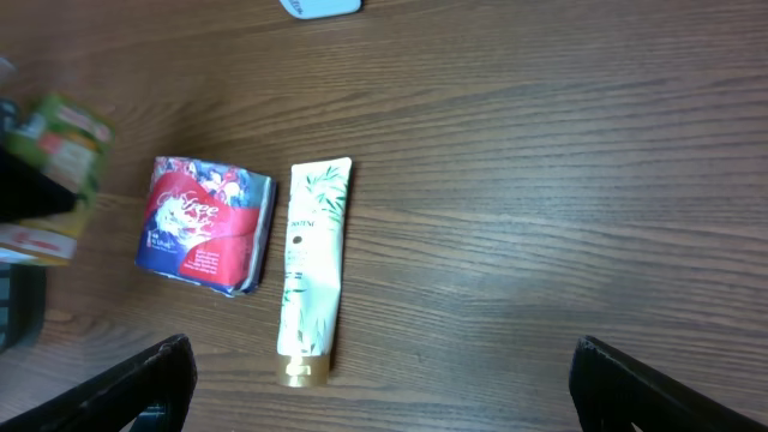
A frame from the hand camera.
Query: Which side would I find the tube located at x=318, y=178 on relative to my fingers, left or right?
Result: left
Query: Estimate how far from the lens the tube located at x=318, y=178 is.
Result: 38.3 cm
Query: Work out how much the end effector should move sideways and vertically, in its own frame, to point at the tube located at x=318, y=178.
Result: left by 6.3 cm and down by 5.6 cm
